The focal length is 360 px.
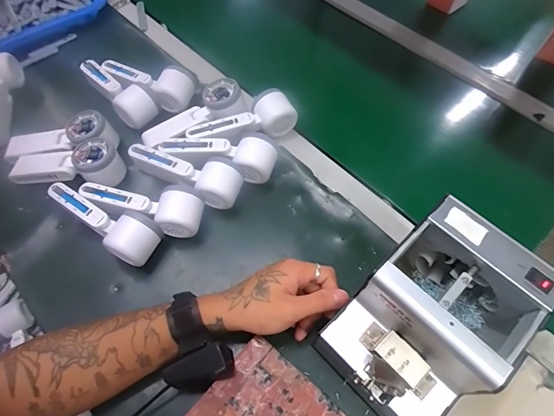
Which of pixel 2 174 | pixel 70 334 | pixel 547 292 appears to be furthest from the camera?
pixel 2 174

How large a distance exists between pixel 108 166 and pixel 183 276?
0.595ft

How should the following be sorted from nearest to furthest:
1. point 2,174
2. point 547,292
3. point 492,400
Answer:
1. point 547,292
2. point 492,400
3. point 2,174

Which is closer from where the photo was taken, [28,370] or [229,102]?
[28,370]

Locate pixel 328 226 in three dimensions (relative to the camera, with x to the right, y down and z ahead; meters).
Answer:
(0.071, 0.025, 0.501)

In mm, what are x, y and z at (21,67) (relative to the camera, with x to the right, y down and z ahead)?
(-440, -242, 603)

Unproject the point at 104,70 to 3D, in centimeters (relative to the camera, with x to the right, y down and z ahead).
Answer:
(-28.1, -22.4, 57.4)

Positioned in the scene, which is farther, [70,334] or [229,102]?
[229,102]

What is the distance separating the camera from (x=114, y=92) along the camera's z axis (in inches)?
21.64

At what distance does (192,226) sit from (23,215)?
0.832 feet

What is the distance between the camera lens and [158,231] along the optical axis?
460 millimetres

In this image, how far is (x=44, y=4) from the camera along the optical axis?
654 millimetres

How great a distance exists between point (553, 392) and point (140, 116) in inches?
25.21

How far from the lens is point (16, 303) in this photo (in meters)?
0.637

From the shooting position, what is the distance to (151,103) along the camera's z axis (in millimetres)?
562

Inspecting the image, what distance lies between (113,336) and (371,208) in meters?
0.358

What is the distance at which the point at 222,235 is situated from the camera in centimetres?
49.2

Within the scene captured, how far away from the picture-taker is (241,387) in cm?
36.8

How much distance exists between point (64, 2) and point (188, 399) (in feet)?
2.438

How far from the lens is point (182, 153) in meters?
0.505

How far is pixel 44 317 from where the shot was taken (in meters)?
0.460

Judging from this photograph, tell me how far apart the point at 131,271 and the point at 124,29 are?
511 mm

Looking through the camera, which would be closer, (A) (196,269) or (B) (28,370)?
(B) (28,370)
